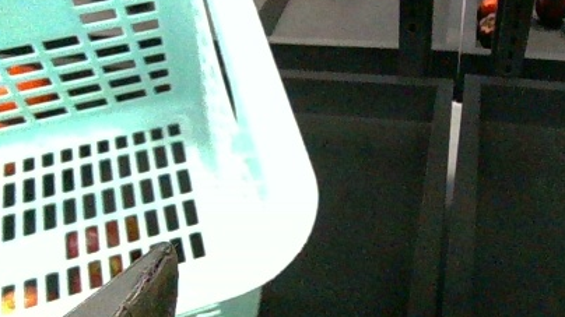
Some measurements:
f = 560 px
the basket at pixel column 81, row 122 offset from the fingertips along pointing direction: 12.2 in
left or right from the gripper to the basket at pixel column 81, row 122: Left
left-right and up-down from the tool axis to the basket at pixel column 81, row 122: Left: 9.0 in and down: 5.3 in
